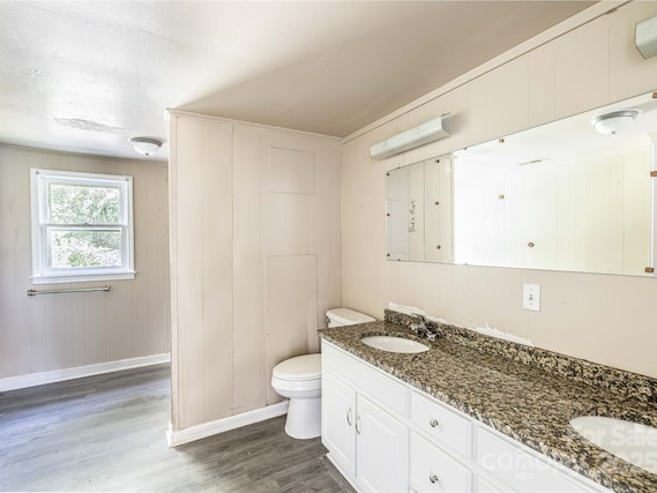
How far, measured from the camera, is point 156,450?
210 cm

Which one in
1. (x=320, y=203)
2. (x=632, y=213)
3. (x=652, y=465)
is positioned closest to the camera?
(x=652, y=465)

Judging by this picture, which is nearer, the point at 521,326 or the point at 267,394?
the point at 521,326

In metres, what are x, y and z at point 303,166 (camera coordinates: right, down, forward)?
(-0.22, -0.67, 2.66)

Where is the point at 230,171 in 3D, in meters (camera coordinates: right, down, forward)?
(-0.74, -0.56, 2.37)

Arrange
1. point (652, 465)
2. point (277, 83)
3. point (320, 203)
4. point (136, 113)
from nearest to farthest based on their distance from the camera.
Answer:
1. point (652, 465)
2. point (277, 83)
3. point (136, 113)
4. point (320, 203)

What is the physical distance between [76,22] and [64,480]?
2407mm

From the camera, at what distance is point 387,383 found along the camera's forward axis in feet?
4.90

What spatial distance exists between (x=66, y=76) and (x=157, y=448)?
7.70 ft

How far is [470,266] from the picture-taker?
176 centimetres

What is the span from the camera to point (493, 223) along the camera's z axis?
1.67m

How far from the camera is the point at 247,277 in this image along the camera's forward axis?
2.44m

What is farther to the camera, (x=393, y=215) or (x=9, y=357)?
(x=9, y=357)

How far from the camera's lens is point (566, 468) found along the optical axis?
864mm

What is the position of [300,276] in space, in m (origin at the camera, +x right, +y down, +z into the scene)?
(-0.23, 0.25, 2.66)

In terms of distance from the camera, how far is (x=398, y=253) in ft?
7.37

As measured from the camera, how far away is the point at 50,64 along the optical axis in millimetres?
1540

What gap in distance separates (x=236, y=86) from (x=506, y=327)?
1944 mm

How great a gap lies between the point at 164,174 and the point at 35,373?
2.36 meters

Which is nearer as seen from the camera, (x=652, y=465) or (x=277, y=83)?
(x=652, y=465)

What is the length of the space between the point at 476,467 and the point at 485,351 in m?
0.65

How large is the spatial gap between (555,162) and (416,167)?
799 millimetres

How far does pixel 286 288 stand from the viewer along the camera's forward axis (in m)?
2.60
